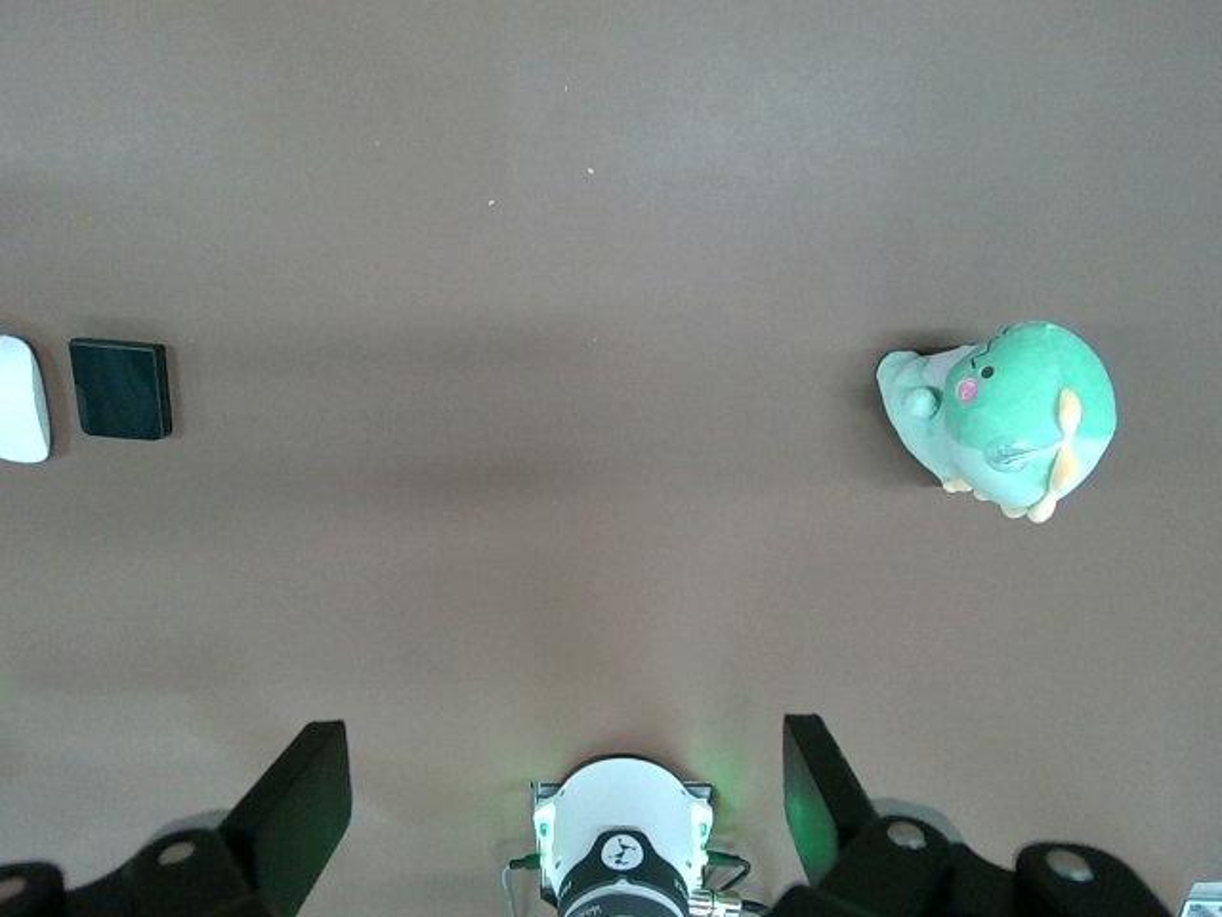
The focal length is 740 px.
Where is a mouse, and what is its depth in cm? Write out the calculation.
Position in the image: (23, 396)
Endpoints: (25, 342), (25, 463)
Apparent span = 463 - 342 = 121 px
True span ~ 10.9 cm
Distance = focal length * true span / apparent span = 740 * 10.9 / 121 = 66.7 cm
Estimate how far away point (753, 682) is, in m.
0.73
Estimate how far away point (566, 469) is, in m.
0.66
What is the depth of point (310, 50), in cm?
55.6
